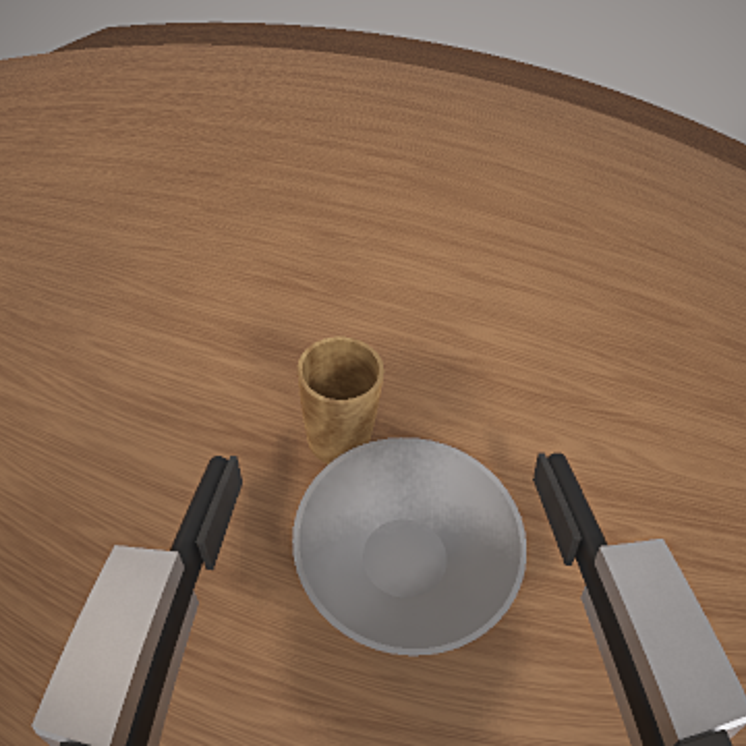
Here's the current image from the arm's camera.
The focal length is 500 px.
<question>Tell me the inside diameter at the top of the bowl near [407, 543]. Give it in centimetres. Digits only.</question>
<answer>8.8</answer>
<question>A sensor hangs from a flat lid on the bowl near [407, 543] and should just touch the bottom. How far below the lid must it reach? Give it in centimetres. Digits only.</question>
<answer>2.5</answer>
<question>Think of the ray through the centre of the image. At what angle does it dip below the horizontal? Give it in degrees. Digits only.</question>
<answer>50</answer>
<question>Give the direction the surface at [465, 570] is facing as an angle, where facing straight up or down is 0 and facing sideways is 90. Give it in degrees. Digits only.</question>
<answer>39</answer>
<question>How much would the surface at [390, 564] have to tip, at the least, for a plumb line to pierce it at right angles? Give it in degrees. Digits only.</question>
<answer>0</answer>
